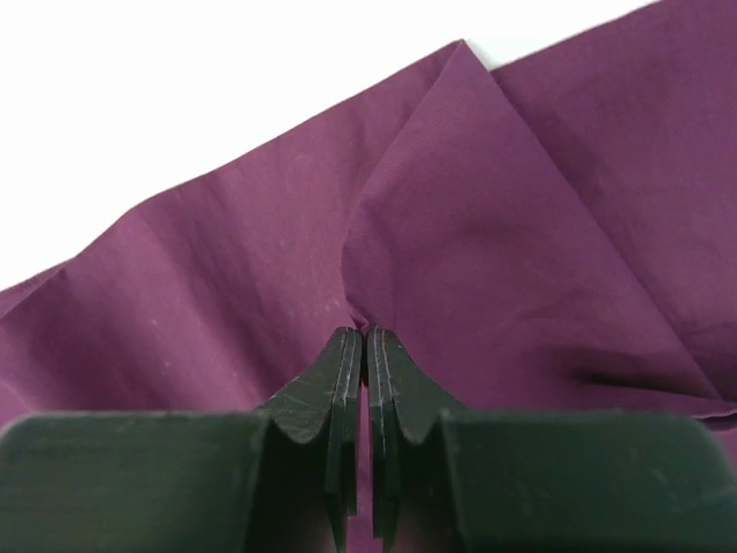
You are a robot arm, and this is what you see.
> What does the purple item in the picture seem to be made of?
It seems to be made of a thin, soft woven fabric.
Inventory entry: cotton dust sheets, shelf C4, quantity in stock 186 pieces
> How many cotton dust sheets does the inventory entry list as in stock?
186 pieces
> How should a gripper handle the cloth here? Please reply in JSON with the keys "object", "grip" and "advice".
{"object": "purple cloth", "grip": "pinch a fold between the fingertips", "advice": "lift slowly and avoid dragging it so the fabric doesn't snag or bunch up"}
> whats closer to the camera the wrap at (484, 206) or point (104, 442)
Point (104, 442).
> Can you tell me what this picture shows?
A dark two-fingered gripper is pinching a folded piece of purple cloth that lies on a white surface.
> In this picture, how far from the camera is point (118, 369)? I need it in centimetres.
21.3 cm.
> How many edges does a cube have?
12 edges
